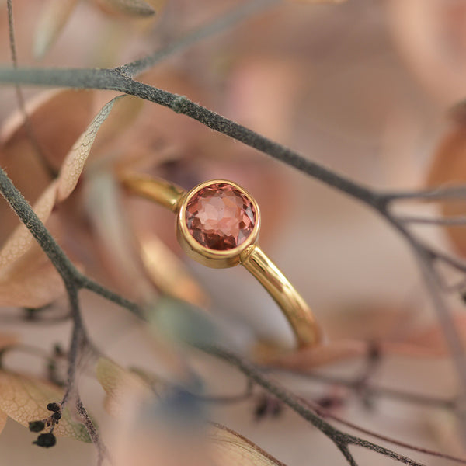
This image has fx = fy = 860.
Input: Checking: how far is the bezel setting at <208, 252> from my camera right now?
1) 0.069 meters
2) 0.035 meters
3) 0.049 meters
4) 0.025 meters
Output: 1)
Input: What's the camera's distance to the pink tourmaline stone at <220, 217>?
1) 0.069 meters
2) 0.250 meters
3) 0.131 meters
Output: 1)
